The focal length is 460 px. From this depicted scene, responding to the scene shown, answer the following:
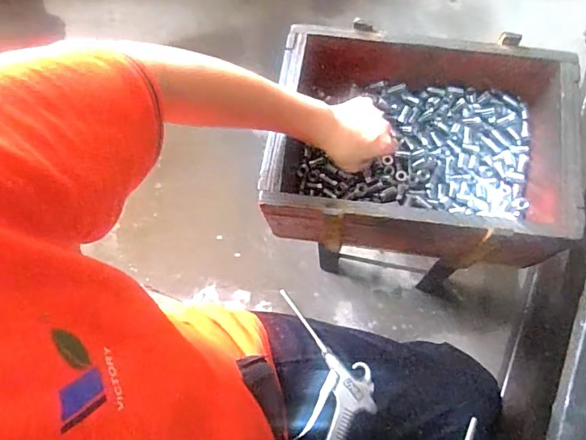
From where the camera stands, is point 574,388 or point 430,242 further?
point 430,242

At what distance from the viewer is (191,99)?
0.429 m

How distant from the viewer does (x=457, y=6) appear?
1.220 meters

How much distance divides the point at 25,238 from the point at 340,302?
844mm

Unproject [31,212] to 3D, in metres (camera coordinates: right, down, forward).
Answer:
(-0.117, -0.003, 0.214)

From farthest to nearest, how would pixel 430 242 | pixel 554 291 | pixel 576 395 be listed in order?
1. pixel 554 291
2. pixel 430 242
3. pixel 576 395

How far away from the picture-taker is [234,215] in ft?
3.547

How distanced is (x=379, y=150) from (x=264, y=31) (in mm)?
869

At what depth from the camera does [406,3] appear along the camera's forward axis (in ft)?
4.076

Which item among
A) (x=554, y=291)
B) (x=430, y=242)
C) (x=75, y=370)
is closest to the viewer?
(x=75, y=370)

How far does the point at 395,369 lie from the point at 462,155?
30.8 centimetres

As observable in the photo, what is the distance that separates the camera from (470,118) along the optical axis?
627 millimetres

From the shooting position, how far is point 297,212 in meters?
0.523

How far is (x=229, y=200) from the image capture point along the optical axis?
1.088m

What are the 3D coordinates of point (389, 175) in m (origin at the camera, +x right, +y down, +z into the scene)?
(0.137, -0.063, 0.633)

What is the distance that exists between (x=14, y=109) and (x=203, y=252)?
85.4 cm

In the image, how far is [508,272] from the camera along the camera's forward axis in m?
0.952

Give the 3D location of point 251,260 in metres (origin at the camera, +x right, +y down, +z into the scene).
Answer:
(-0.093, 0.092, 1.057)

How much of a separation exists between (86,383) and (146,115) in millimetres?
188

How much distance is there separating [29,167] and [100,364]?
0.329 ft

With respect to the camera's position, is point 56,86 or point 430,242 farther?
point 430,242

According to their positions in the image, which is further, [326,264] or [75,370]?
[326,264]

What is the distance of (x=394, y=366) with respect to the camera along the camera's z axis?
55.0cm
